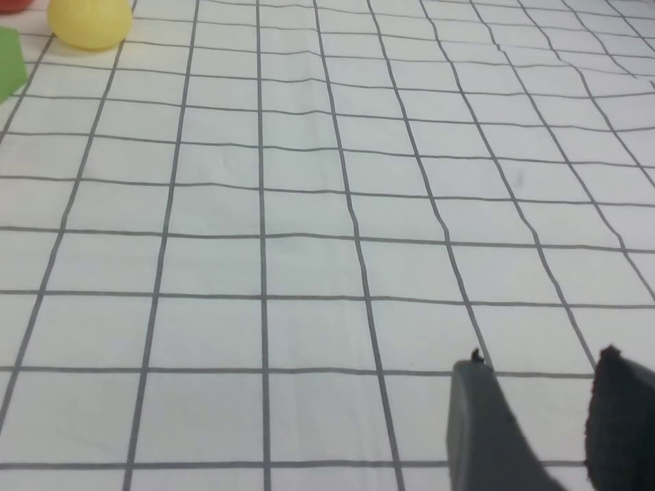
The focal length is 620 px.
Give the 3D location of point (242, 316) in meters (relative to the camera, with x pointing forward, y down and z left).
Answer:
(0.282, 0.032, 0.039)

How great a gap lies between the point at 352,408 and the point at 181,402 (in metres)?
0.069

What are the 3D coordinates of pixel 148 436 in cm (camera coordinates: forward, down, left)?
(23.4, 7.3, 6.9)

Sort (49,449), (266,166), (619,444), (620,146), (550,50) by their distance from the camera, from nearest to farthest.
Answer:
1. (619,444)
2. (49,449)
3. (266,166)
4. (620,146)
5. (550,50)

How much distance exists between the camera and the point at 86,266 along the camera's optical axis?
291 mm

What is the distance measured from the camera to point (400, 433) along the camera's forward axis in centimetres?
24.8

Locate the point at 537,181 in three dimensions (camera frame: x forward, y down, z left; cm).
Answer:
(38.9, -3.9, -12.9)

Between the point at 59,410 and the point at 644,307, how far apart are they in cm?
27.9

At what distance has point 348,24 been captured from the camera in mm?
520

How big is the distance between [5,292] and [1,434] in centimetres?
7.3

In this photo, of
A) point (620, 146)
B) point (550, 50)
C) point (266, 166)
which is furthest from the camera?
point (550, 50)

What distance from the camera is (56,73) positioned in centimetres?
41.2

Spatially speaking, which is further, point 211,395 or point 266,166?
point 266,166

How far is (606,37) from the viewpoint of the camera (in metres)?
0.565

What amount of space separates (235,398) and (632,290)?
0.702 ft

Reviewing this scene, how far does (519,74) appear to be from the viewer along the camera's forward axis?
49.2 centimetres

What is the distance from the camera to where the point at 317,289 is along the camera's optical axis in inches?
11.80

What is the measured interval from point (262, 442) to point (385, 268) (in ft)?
0.377

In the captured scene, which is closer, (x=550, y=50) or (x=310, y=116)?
(x=310, y=116)

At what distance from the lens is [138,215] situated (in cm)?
32.3

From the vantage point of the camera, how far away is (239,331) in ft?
0.904

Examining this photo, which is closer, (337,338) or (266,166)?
(337,338)

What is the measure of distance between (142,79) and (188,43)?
0.206 feet
